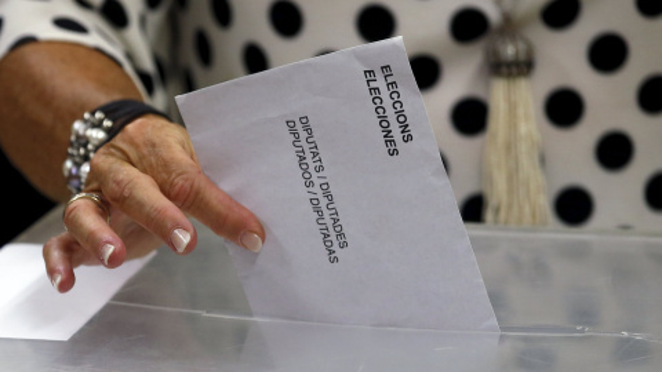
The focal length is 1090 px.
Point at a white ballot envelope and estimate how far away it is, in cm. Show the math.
Position in the image: (342, 194)
Opposite edges: (251, 76), (447, 329)
Size in the image = sqrt((447 - 251)^2 + (329 - 76)^2) = 320 px
Real size: about 14.7 cm
Distance from the camera = focal length * real size / size in the image = 1090 * 14.7 / 320 = 50.1 cm
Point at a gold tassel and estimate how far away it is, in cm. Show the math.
Position in the image: (513, 135)
Opposite edges: (505, 14), (516, 223)
Size in the image = sqrt((516 - 505)^2 + (223 - 14)^2) = 209 px
Real size: about 13.4 cm
Distance from the camera = focal length * real size / size in the image = 1090 * 13.4 / 209 = 69.9 cm
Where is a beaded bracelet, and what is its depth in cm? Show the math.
Position in the image: (98, 135)
Opposite edges: (64, 174), (133, 101)
Size in the image = sqrt((133 - 64)^2 + (174 - 101)^2) = 100 px
Real size: about 5.7 cm
Distance from the camera = focal length * real size / size in the image = 1090 * 5.7 / 100 = 62.1 cm
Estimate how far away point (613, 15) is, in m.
0.688
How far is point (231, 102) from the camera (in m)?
0.508
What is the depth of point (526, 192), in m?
0.699
